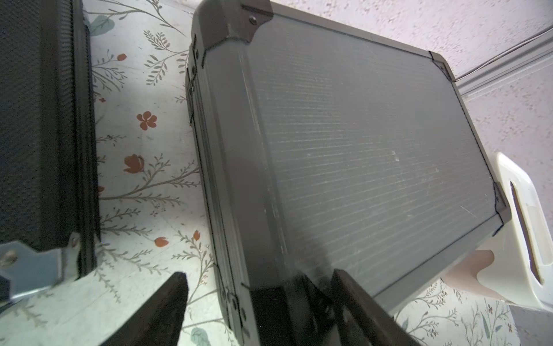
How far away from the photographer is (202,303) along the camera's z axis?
0.483 ft

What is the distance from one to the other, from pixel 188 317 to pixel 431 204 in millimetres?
199

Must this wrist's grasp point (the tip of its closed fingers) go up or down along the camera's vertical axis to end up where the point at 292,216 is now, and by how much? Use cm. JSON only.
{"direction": "up", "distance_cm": 3.1}

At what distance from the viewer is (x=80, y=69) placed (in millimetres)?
129

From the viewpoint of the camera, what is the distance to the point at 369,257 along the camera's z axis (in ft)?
0.346

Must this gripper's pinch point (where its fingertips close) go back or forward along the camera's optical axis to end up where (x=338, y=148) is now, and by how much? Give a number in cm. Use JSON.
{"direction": "forward", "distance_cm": 2.3}

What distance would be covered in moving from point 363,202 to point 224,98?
0.317 feet

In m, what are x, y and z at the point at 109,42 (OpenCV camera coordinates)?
(-0.132, -0.105, 0.167)

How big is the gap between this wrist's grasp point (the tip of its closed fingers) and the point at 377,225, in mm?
74

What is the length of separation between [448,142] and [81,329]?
0.324m

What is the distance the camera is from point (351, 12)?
0.281m

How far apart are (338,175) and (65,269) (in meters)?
0.143

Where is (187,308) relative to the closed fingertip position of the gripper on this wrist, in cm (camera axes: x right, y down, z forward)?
(-5.5, 4.4, 4.7)

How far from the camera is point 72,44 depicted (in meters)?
0.125

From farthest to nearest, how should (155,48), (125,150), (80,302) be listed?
(155,48) → (125,150) → (80,302)

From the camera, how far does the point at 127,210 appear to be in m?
0.143

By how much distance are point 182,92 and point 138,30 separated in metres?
0.067

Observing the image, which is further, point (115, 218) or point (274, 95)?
point (115, 218)

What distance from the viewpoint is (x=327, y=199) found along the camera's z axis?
10.3cm

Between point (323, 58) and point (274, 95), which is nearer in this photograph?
point (274, 95)

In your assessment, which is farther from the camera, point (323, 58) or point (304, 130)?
point (323, 58)

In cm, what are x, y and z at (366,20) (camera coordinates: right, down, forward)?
(15.8, -21.5, 29.4)

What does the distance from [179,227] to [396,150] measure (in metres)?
0.172

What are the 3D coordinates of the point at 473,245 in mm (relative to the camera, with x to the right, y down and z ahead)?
(172, 57, 158)

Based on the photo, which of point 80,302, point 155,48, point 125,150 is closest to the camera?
point 80,302

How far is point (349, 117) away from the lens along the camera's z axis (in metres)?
0.131

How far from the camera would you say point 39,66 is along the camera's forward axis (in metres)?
0.101
